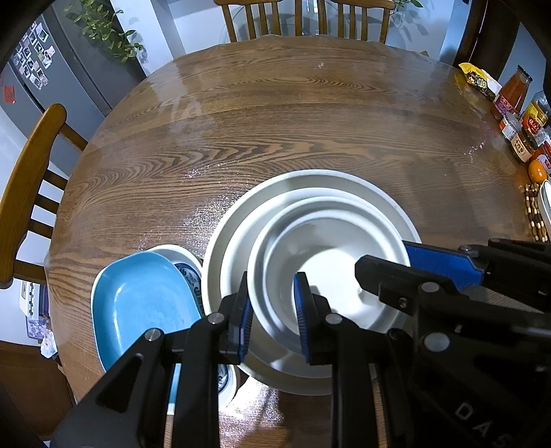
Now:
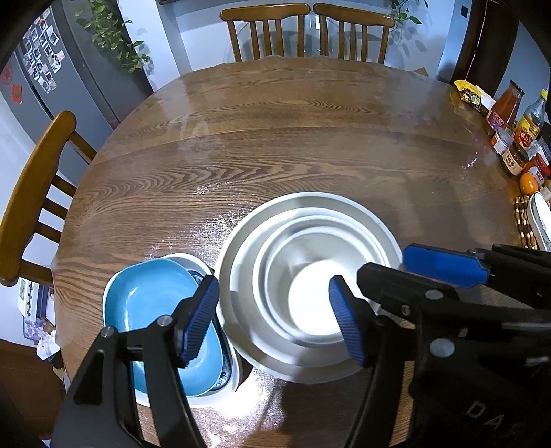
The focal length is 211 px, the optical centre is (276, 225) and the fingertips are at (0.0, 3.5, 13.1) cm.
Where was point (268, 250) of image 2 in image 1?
[267, 238]
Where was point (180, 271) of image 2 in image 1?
[167, 265]
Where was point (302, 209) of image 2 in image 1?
[306, 189]
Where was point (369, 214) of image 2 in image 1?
[385, 193]
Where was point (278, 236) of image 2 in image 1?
[278, 221]
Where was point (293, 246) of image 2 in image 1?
[297, 233]
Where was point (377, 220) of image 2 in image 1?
[394, 201]
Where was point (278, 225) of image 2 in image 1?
[277, 209]
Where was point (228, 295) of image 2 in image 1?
[218, 293]
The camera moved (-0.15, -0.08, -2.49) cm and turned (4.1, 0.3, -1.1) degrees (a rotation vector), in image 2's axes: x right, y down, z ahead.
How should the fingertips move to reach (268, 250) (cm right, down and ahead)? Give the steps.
Match in image 1: (267, 238)
Lens distortion: small
Corrected for the turn = (267, 238) rotated by (-4.1, -0.3, 1.1) degrees = (265, 253)
Disparity in x = 265 − 268 = -3 px, too small to triangulate
Depth by eye ≈ 13.6 cm
Right of the camera = (x − centre x) × depth ÷ focal length = (268 − 276) × 13.6 ÷ 211 = -0.5 cm
Down from the camera = (y − centre y) × depth ÷ focal length = (250 − 225) × 13.6 ÷ 211 = 1.6 cm
From the fingertips = (right, down, depth) − fingertips = (-0.5, 1.6, 13.6) − (0.0, 3.5, 13.1) = (-0.5, -1.9, 0.5) cm
Would closing now pinch that exact spot? maybe
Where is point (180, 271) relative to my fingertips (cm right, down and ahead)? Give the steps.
Match in image 1: (167, 265)
Lens distortion: too large to triangulate
Depth by eye ≈ 16.7 cm
Right of the camera ≈ -8.3 cm
Down from the camera ≈ 4.0 cm
From the fingertips = (right, down, depth) − fingertips = (-8.3, 4.0, 16.7) − (0.0, 3.5, 13.1) = (-8.3, 0.5, 3.6) cm
Would closing now pinch that exact spot? no
